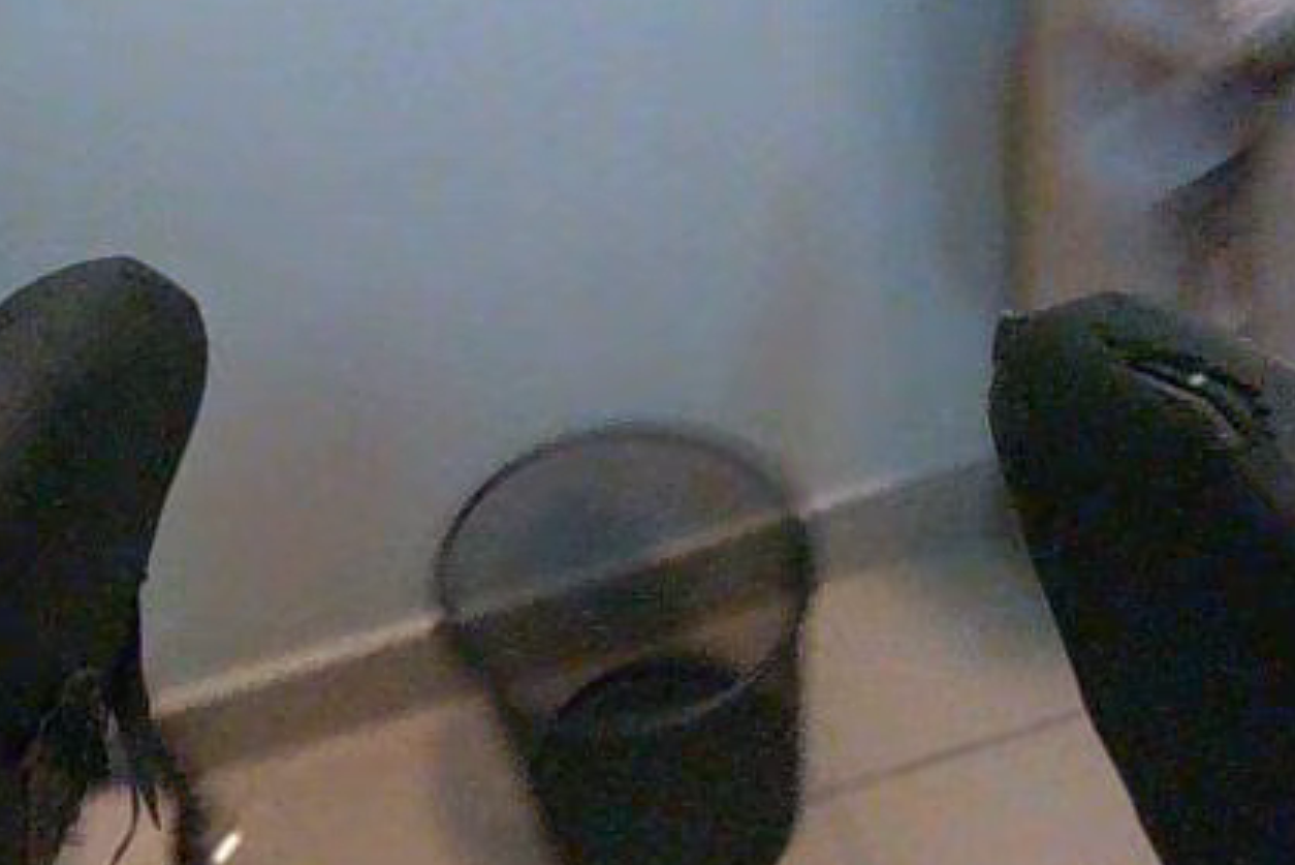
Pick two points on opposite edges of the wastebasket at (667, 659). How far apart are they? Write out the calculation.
Real span ≈ 32.6 cm
Edge pixels: (557, 442), (770, 863)
Apparent span = sqrt((770 - 557)^2 + (863 - 442)^2) = 472 px
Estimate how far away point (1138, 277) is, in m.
0.75
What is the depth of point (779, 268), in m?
0.90
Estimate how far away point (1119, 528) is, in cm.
8.0
